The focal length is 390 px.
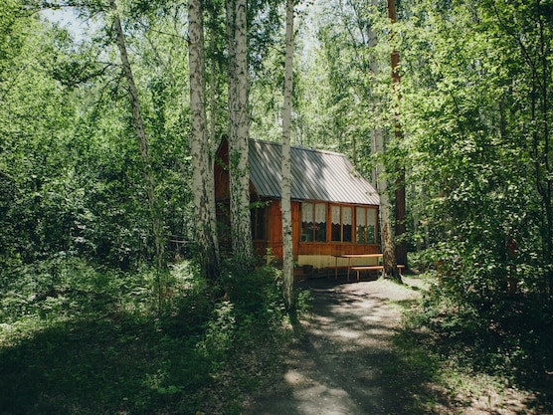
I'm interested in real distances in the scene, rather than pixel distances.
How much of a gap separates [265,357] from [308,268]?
28.7 feet

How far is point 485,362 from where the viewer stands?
590cm

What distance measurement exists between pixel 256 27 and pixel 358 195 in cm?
800

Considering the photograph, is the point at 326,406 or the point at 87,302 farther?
the point at 87,302

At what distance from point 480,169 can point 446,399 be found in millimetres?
3643

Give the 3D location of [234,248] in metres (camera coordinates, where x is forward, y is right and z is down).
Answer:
(10.18, -1.11, 1.06)

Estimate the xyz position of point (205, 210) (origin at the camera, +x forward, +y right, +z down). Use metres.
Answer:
(8.95, -1.64, 0.07)

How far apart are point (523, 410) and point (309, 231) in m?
11.2

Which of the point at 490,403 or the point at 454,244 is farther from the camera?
the point at 454,244

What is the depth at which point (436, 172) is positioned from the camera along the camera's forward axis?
7.29 metres

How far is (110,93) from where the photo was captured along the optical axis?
10754mm

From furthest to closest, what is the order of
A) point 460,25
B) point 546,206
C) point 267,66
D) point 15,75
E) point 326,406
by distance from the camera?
point 267,66 > point 15,75 > point 460,25 > point 546,206 > point 326,406

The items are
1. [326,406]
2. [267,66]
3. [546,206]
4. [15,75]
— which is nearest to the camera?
[326,406]

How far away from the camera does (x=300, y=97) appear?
657 inches

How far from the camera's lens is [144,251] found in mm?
14140

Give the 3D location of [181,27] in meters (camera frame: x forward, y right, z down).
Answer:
(20.78, -5.09, -9.63)

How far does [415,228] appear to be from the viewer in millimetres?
23357

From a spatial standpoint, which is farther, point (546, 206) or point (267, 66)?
point (267, 66)

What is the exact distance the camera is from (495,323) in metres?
6.90

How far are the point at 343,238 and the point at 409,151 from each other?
920 cm

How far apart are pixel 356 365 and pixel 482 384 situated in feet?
5.68

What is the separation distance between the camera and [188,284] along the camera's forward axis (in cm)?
857

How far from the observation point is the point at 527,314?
622 centimetres
